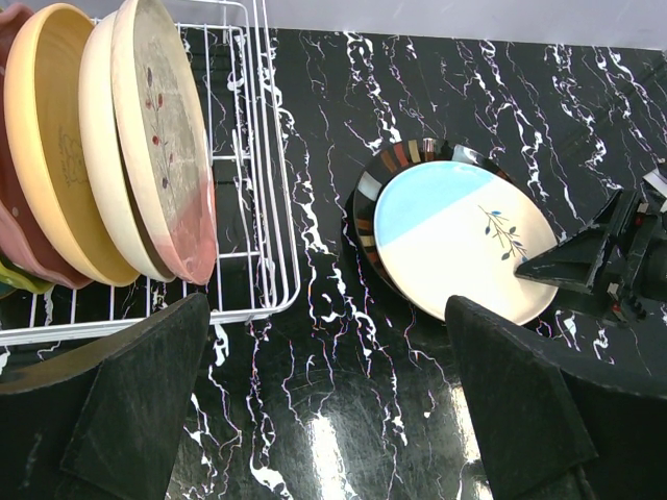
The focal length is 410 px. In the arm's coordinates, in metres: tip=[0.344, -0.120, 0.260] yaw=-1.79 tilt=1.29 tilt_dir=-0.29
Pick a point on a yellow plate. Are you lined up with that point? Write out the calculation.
Yellow plate: at (47, 49)
Going straight down, the gripper lands at: (271, 383)
Error right in the picture ≈ -0.156 m
Error up in the picture ≈ 0.160 m
Picture right, in the arm's axes = (cos(yaw), sin(yaw)) = (cos(-1.79), sin(-1.79)) = (-0.217, -0.976)
Picture up, in the arm's axes = (-sin(yaw), cos(yaw)) = (0.976, -0.217)
Move = error right × picture right + error up × picture up = -0.156 × (-0.217, -0.976) + 0.160 × (0.976, -0.217) = (0.190, 0.118) m
New position = tip + move = (0.344, -0.120) + (0.190, 0.118) = (0.534, -0.002) m
Length of the move = √(0.190² + 0.118²) = 0.224 m
Lined up (within 0.02 m)? 0.224 ≥ 0.02, so no
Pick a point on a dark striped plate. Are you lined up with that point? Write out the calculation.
Dark striped plate: at (401, 155)
Going straight down, the gripper lands at: (271, 383)
Error right in the picture ≈ 0.132 m
Error up in the picture ≈ 0.256 m
Picture right, in the arm's axes = (cos(yaw), sin(yaw)) = (cos(-1.79), sin(-1.79)) = (-0.217, -0.976)
Picture up, in the arm's axes = (-sin(yaw), cos(yaw)) = (0.976, -0.217)
Move = error right × picture right + error up × picture up = 0.132 × (-0.217, -0.976) + 0.256 × (0.976, -0.217) = (0.221, -0.184) m
New position = tip + move = (0.344, -0.120) + (0.221, -0.184) = (0.565, -0.304) m
Length of the move = √(0.221² + (-0.184)²) = 0.288 m
Lined up (within 0.02 m)? 0.288 ≥ 0.02, so no
